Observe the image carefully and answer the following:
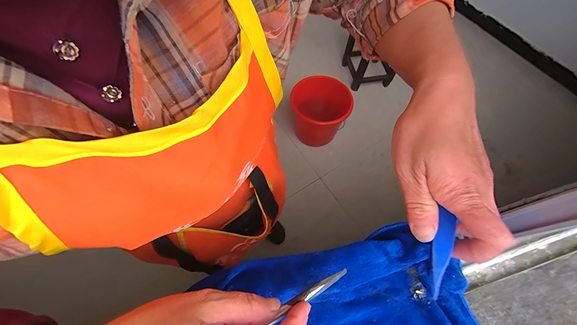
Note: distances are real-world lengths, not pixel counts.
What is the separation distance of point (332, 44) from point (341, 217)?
1112mm

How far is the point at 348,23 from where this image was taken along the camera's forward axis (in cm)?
28.3

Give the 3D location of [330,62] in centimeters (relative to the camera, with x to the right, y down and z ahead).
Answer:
(28.3, -66.9, 172.9)

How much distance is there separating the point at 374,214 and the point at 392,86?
807 mm

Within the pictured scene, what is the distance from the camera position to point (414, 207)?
0.20 meters

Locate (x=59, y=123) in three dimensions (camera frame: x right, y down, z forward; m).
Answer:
(-0.119, -0.020, 0.135)

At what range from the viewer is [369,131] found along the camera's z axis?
4.855ft

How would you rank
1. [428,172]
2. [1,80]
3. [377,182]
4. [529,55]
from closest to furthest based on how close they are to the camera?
[1,80]
[428,172]
[377,182]
[529,55]

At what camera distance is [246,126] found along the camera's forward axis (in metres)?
0.23

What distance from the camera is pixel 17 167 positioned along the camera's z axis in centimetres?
15.2

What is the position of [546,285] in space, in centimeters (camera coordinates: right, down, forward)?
(28.6, 13.6, 28.7)

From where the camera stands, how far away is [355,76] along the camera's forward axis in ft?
5.11

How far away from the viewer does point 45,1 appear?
0.13 m

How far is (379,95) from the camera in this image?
1581 mm

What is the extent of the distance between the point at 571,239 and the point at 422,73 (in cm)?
31.3

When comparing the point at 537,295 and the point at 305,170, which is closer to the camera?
the point at 537,295

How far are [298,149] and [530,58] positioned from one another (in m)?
1.58

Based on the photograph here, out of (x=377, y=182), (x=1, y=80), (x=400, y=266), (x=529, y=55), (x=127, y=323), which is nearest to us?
(x=1, y=80)

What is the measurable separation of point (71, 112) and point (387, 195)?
1312 mm

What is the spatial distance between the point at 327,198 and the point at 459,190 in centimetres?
116.7

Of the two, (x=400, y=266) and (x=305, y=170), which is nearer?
(x=400, y=266)

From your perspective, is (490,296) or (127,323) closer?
(127,323)

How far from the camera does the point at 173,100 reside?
18.7 centimetres
